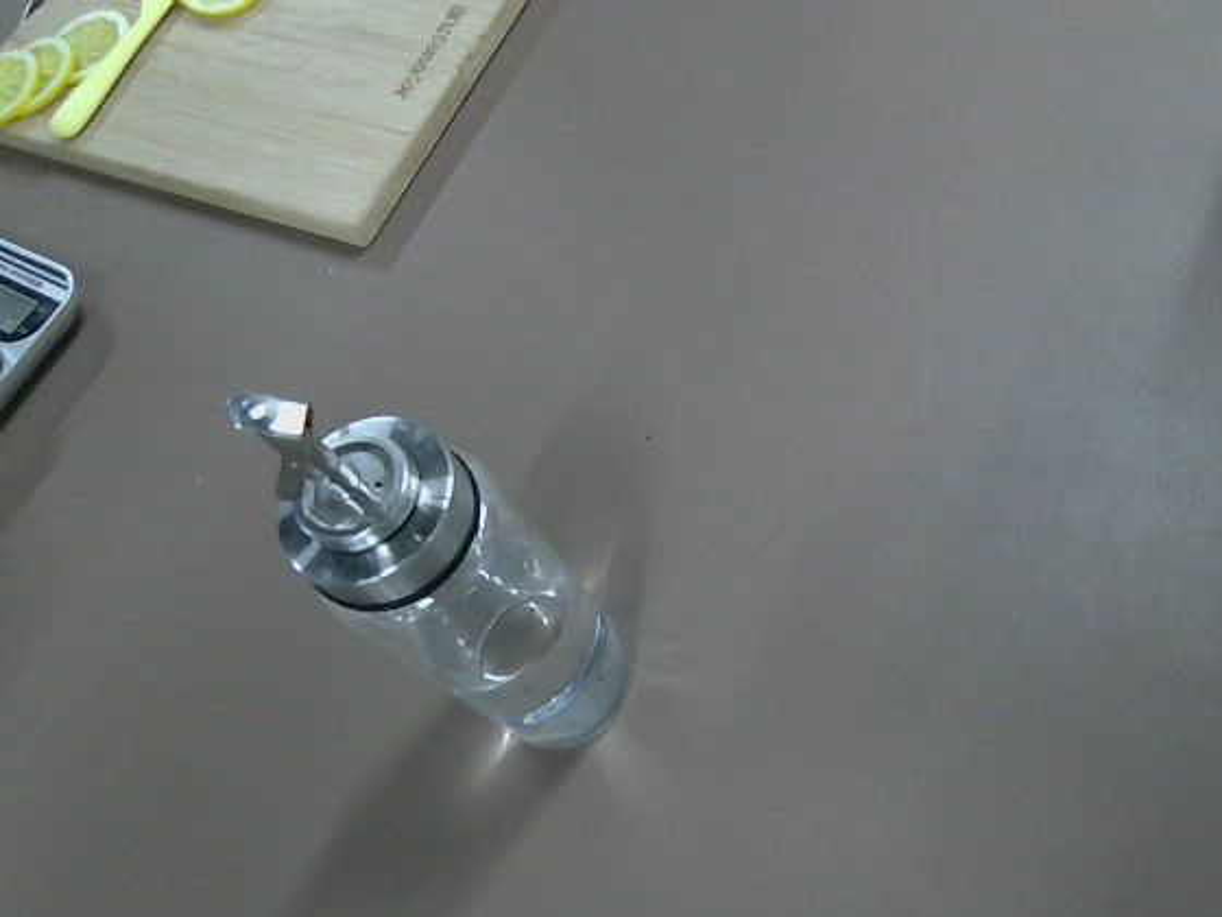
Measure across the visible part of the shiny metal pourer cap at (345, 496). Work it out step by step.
True size ≈ 4.9 cm
Edge pixels: (328, 598), (359, 419)
Size in the image = sqrt((359 - 328)^2 + (598 - 419)^2) = 182 px
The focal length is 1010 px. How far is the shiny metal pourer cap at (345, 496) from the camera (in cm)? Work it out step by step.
Depth = focal length * true size / size in the image = 1010 * 4.9 / 182 = 27.2 cm
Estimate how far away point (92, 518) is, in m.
0.494
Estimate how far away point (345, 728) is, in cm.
42.4
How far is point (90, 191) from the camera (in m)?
0.592
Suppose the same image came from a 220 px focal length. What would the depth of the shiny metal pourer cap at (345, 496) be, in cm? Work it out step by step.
Depth = focal length * true size / size in the image = 220 * 4.9 / 182 = 5.9 cm
